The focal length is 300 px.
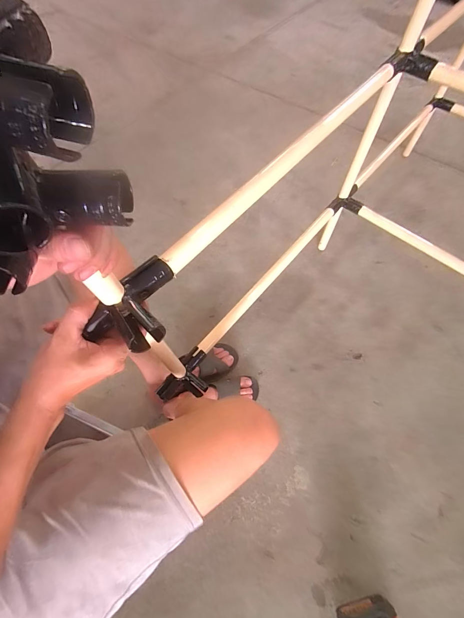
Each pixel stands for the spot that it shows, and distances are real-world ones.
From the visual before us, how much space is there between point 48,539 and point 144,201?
1.124 metres

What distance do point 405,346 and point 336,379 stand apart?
24.3cm

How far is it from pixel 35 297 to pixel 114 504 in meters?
0.282

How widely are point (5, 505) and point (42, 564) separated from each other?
6.9 centimetres

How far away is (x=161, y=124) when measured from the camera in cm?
134.9

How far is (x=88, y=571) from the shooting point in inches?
11.32

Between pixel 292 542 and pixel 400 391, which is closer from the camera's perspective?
pixel 292 542

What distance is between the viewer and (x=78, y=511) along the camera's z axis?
0.301 m

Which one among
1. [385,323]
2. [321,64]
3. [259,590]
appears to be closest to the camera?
[259,590]

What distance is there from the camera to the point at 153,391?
849 mm

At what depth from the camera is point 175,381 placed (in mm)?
636

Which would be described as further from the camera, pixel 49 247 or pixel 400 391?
pixel 400 391

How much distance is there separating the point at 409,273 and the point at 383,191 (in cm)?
37.3

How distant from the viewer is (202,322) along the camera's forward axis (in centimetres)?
93.0

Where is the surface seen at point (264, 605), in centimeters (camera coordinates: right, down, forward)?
(6.8, 62.3, 63.6)

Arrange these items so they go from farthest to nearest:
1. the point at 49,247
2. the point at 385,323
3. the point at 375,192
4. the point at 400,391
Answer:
the point at 375,192 > the point at 385,323 > the point at 400,391 > the point at 49,247

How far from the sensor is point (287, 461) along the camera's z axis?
0.762 metres

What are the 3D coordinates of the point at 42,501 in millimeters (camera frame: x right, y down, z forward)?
(-196, 200, 313)

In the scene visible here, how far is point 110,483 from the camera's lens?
314 millimetres

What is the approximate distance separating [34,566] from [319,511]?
0.624m

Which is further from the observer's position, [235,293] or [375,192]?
[375,192]

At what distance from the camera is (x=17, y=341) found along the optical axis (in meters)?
0.401

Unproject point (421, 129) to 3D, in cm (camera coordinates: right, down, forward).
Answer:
(75.1, -71.5, 120.2)
